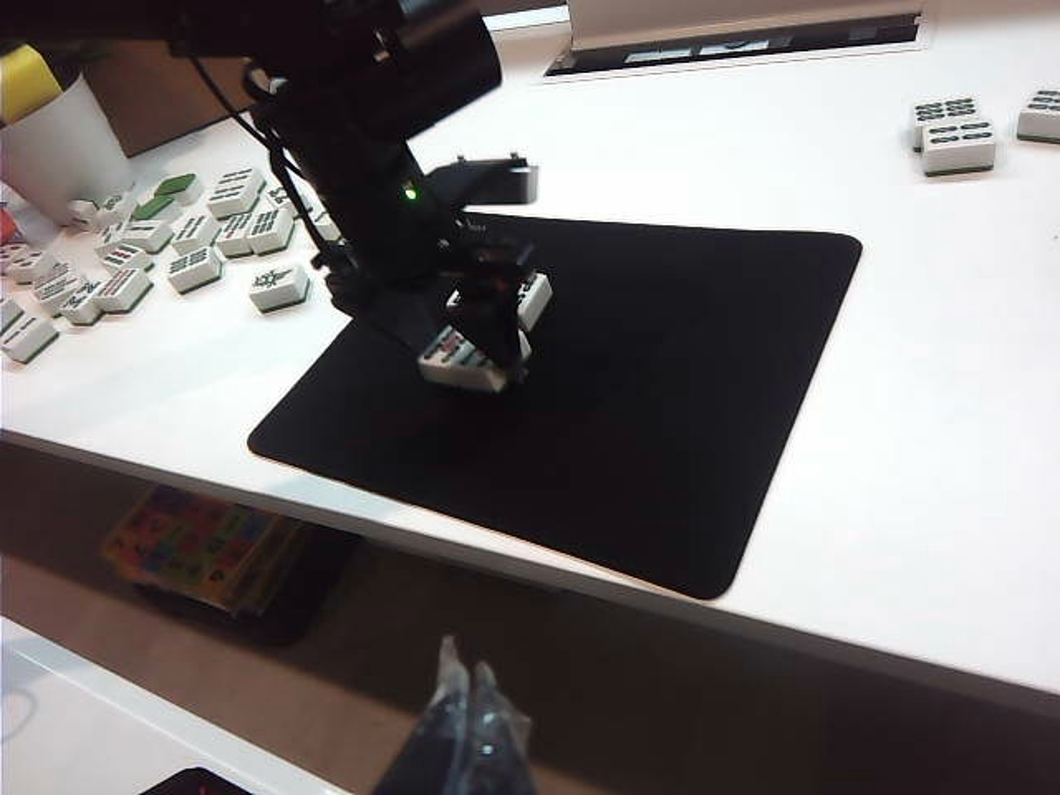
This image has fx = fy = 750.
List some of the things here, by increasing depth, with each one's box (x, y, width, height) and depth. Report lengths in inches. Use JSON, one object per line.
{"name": "black mat", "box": [248, 215, 613, 383], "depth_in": 18.9}
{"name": "white bucket", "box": [0, 76, 132, 149], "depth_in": 34.4}

